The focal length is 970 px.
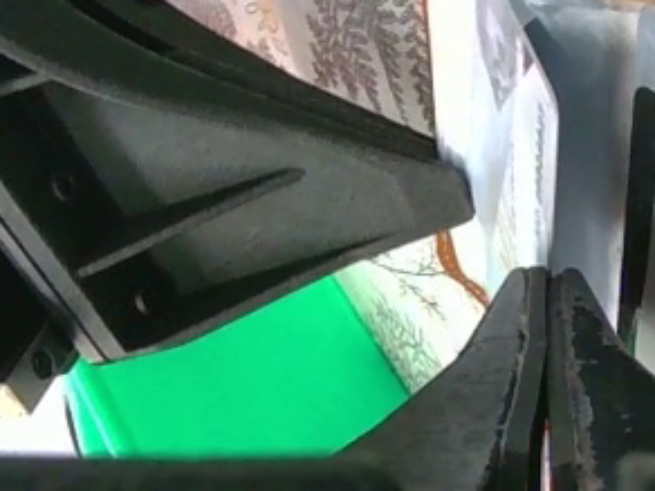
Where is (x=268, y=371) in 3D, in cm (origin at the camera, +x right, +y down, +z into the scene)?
(-1.6, 3.6, 29.7)

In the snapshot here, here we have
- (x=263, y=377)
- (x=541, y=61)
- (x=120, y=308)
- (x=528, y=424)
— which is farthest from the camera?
(x=263, y=377)

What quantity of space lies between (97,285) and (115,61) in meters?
0.05

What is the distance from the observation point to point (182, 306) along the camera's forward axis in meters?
0.22

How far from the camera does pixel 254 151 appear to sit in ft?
0.66

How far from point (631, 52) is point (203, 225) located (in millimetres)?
105

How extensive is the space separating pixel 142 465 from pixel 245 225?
0.17 meters

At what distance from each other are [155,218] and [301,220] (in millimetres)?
29

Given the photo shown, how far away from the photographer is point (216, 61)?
0.670 ft

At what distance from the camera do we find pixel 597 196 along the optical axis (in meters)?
0.16

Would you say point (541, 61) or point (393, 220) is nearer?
point (541, 61)

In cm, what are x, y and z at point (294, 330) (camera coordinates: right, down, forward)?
(-0.8, 2.5, 30.7)

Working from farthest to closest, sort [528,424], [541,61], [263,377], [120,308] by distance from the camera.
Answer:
[263,377] > [120,308] > [541,61] > [528,424]

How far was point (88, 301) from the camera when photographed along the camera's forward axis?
0.21 metres

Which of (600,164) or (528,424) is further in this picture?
(600,164)

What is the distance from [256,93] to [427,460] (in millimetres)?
134

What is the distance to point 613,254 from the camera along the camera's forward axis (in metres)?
0.16

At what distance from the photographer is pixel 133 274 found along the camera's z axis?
220 mm

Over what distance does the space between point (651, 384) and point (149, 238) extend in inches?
5.20

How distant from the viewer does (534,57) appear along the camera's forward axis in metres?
0.14

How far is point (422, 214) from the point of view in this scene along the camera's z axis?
0.661 feet

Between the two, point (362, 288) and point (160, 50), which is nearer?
point (160, 50)

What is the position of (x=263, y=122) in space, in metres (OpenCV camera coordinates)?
(-0.012, -0.024, 0.195)
